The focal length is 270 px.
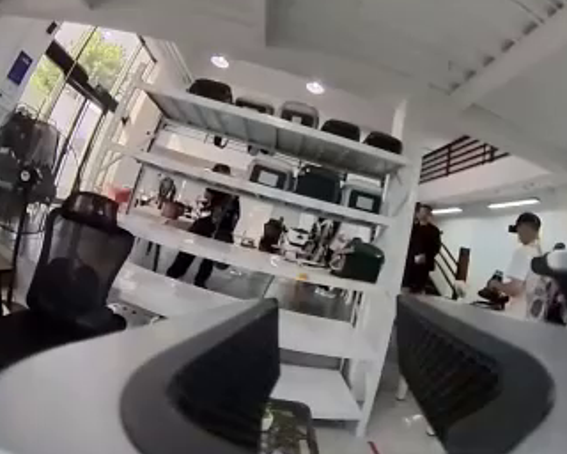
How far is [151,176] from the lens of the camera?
550.6cm

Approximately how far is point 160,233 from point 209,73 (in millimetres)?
7303

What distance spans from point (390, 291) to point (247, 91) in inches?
288.39

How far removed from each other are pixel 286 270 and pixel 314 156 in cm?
98.7

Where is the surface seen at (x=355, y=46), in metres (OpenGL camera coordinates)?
(0.577, 1.548, -1.893)

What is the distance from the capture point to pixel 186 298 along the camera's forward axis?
1.79 m

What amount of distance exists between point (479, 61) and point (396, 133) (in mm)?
987

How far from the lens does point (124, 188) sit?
5.49 metres

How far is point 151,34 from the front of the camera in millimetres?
2051

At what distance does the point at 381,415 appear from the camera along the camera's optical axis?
5.974 ft

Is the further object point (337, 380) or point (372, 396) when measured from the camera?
point (337, 380)

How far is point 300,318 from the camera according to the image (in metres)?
2.02

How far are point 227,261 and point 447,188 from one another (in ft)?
16.98

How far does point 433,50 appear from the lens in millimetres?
1610

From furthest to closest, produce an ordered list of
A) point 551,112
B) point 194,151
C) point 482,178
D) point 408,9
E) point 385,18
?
point 194,151 > point 482,178 > point 551,112 > point 385,18 > point 408,9

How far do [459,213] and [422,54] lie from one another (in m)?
5.35

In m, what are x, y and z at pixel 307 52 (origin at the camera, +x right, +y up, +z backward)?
(0.162, 1.533, -2.023)

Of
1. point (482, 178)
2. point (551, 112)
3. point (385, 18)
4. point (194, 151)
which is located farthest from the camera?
point (194, 151)

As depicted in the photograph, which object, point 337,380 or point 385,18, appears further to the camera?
point 337,380

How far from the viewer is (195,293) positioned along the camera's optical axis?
1945 millimetres

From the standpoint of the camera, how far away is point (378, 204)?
1751 mm

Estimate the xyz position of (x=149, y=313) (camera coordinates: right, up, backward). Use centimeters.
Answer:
(-94.1, -61.9, -186.0)

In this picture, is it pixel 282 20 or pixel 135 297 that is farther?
pixel 282 20
